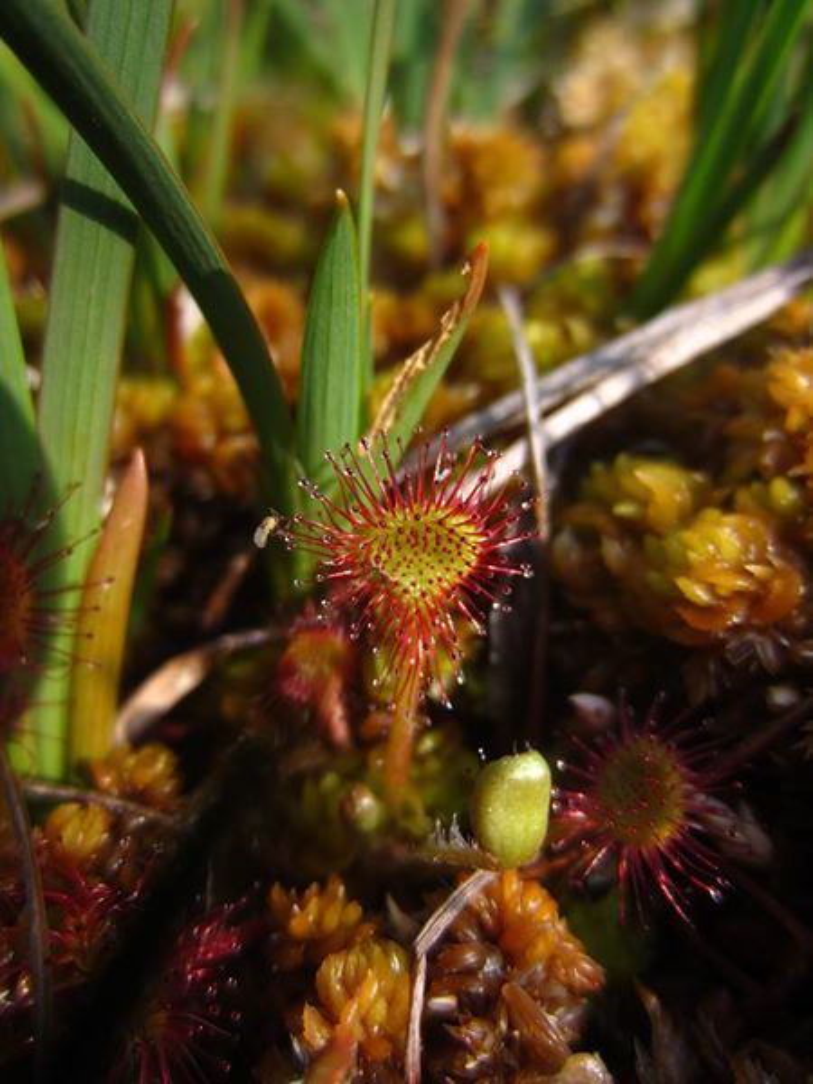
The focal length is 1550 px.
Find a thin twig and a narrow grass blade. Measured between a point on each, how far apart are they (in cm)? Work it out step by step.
Thin twig: at (541, 512), depth ≈ 9.9 cm
Narrow grass blade: at (109, 616), depth ≈ 9.7 cm
Gap in the image plane ≈ 2.8 cm
Depth gap = 9.9 − 9.7 = 0.2 cm
Total distance = √(gap in the image plane² + depth gap²) = √(2.8² + 0.2²) = 2.8 cm
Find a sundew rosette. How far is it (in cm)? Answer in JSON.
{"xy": [411, 564], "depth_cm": 8.9}
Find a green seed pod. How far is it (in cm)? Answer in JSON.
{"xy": [512, 806], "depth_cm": 8.3}
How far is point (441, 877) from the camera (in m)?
0.093
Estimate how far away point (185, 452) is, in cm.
11.6
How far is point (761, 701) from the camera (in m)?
0.095
